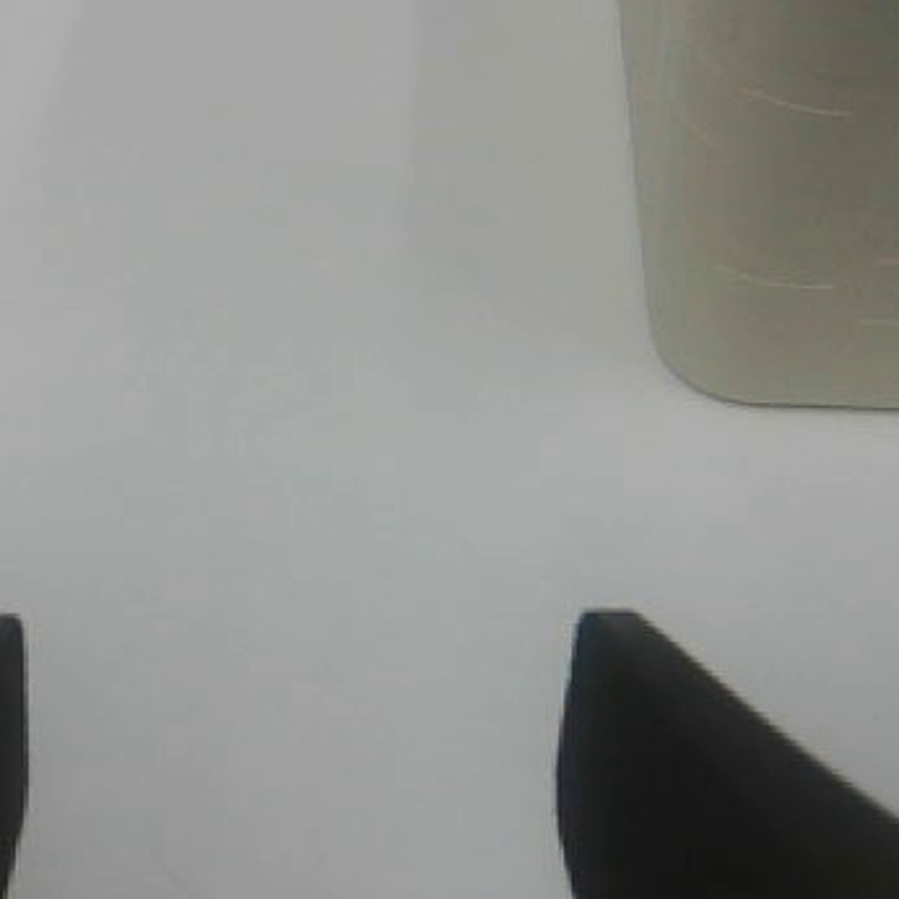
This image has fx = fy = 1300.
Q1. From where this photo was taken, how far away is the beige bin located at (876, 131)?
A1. about 12.9 inches

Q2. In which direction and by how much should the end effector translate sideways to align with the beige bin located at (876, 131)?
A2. 6.0 inches to the right

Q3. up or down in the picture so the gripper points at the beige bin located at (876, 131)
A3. up

